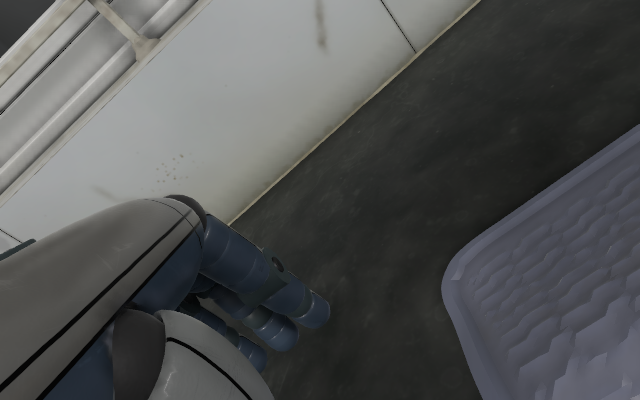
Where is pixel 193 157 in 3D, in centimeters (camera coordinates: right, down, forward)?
(-13.6, -4.6, 49.7)

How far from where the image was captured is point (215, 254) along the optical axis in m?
0.14

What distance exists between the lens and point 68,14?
1.585ft

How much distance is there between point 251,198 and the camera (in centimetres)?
53.6

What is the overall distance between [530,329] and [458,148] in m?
0.19

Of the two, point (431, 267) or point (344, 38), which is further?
point (344, 38)

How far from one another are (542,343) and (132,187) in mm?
430

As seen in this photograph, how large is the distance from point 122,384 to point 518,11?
47.2 centimetres

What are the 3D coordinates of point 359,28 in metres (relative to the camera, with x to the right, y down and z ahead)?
(0.041, -0.179, 0.481)

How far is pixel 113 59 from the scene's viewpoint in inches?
21.71

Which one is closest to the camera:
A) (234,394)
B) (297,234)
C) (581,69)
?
(234,394)

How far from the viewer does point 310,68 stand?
486 millimetres

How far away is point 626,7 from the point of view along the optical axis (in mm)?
342

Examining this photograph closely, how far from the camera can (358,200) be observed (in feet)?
1.33

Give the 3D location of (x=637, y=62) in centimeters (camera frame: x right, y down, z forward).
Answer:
(20.8, -9.0, 30.2)

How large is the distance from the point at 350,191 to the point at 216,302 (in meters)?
0.26

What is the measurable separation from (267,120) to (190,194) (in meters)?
0.12

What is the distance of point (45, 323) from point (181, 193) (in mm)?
462

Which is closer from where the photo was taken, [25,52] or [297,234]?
[297,234]

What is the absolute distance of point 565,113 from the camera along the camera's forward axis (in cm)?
31.4

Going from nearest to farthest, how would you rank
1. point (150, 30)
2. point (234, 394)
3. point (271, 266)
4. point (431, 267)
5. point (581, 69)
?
point (234, 394), point (271, 266), point (431, 267), point (581, 69), point (150, 30)

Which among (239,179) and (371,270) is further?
(239,179)

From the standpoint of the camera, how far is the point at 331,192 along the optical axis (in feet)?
1.45
